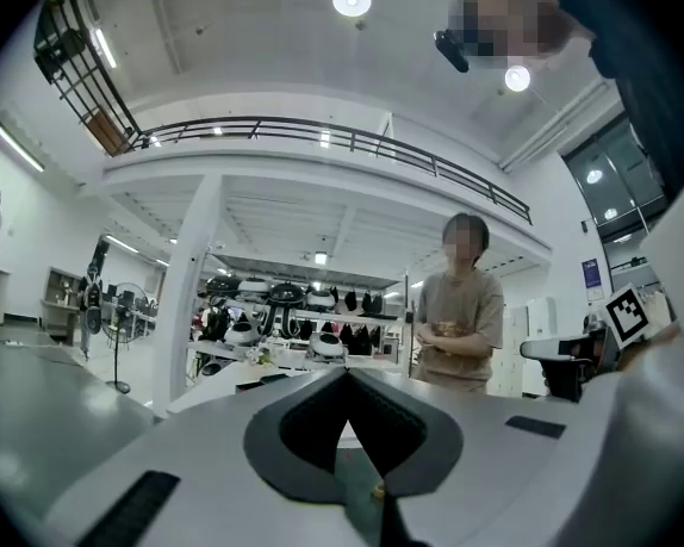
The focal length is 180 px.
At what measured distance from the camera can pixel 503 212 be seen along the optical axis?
6.549ft

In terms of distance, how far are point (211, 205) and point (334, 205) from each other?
1.446 meters

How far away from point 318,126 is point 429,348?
2893mm

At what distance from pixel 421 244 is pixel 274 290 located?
8.807ft

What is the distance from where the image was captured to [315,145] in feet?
5.430

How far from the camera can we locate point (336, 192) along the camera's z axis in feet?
5.795

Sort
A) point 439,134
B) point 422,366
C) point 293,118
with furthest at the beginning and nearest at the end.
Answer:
point 439,134, point 293,118, point 422,366

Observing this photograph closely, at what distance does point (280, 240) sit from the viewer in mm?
3421

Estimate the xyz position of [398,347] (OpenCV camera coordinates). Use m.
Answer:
(0.812, 1.064, 2.402)

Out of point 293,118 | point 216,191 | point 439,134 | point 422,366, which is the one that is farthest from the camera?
point 439,134

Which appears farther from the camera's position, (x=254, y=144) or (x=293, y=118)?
(x=293, y=118)

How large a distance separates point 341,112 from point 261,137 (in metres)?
2.424

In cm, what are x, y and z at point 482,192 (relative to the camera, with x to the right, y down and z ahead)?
(235.0, -140.0, 244.3)

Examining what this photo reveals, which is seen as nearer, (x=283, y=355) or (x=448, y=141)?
(x=283, y=355)

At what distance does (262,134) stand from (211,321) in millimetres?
2391

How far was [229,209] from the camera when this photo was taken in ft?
8.214

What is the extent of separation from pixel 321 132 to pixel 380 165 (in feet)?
3.621

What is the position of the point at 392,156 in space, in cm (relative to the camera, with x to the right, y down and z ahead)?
(70.2, -166.0, 225.4)

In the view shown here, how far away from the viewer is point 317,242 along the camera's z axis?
3.415 meters

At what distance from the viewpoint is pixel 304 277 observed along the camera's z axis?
1.993 meters

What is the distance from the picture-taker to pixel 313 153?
163.1cm

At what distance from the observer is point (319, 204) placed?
2320mm

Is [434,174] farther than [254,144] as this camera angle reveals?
Yes
